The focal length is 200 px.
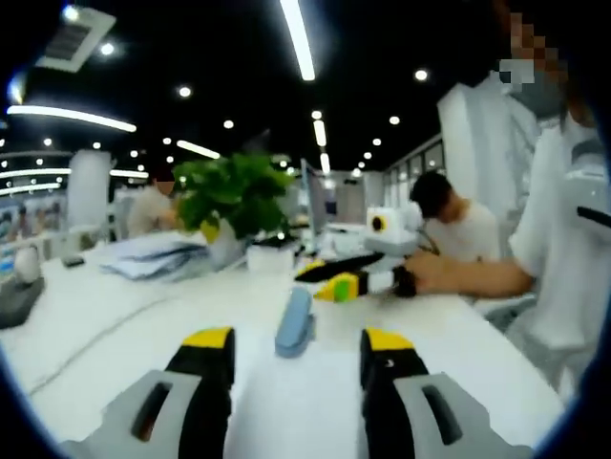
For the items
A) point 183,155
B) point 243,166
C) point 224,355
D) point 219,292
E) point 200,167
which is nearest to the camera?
point 224,355

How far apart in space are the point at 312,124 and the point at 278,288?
454.1cm

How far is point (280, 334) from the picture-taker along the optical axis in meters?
0.159

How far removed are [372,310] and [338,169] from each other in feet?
21.460

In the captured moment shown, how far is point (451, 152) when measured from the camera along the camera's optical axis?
2155mm

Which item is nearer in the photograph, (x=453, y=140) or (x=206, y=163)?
(x=206, y=163)

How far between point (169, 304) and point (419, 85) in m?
3.568

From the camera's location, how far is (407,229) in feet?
0.857

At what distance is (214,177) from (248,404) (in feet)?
1.269

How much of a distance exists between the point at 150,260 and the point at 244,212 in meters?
0.250

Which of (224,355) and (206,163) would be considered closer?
(224,355)

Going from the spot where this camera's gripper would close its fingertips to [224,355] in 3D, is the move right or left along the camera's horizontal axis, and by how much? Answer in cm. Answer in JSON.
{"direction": "left", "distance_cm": 3.4}

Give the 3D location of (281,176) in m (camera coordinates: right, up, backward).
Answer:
(-0.059, 0.144, -0.473)

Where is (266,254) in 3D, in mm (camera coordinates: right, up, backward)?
(-81, -38, -418)

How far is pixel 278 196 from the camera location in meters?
0.499

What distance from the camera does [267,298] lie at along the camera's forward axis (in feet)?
0.977

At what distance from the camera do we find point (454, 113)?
1781 mm

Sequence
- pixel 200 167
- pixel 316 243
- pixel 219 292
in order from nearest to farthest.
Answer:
pixel 219 292
pixel 200 167
pixel 316 243

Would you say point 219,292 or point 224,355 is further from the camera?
point 219,292

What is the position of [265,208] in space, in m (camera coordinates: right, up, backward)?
(-0.083, 0.057, -0.415)

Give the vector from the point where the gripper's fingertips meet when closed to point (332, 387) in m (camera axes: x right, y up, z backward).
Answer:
(0.024, -0.069, -0.005)

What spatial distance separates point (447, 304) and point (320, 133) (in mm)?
4891

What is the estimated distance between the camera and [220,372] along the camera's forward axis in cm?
6.4

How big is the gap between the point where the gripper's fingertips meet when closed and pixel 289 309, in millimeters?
59

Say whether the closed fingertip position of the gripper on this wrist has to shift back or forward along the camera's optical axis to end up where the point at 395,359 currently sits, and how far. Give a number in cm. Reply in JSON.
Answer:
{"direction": "back", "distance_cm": 5.1}

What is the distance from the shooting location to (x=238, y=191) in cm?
36.9

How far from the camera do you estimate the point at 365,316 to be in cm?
24.3
